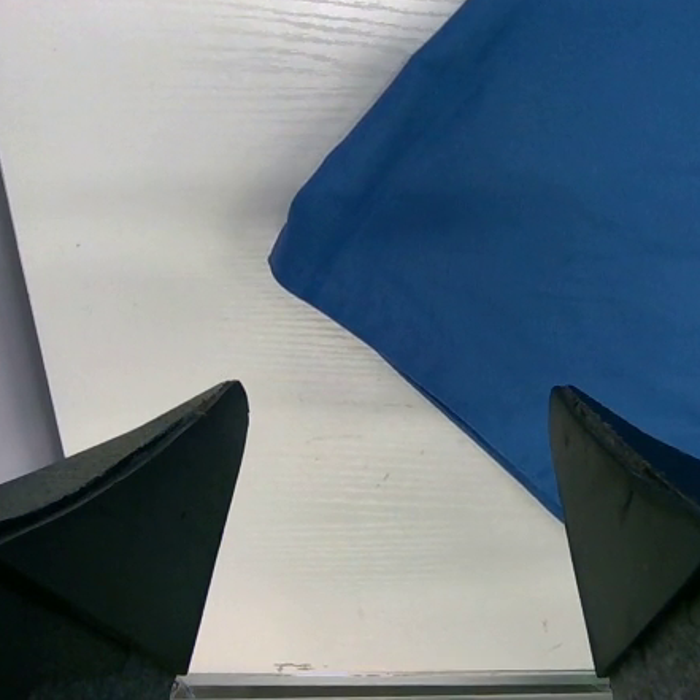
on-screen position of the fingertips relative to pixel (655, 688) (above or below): above
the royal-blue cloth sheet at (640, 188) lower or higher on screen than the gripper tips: higher
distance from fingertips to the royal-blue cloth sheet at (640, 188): 139 mm
